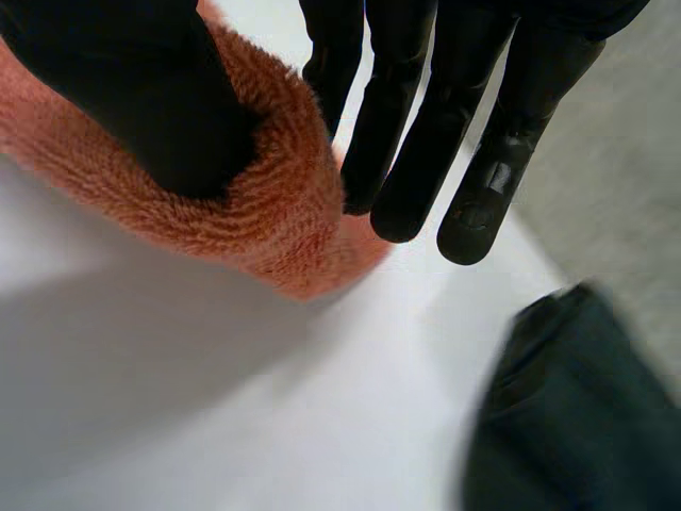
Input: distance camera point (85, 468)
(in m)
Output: 0.13 metres
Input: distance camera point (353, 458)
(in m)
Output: 0.19 metres
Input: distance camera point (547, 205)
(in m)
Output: 0.59 metres
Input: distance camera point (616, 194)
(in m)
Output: 0.54 metres
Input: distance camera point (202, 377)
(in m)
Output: 0.17 metres
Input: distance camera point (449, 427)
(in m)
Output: 0.25 metres
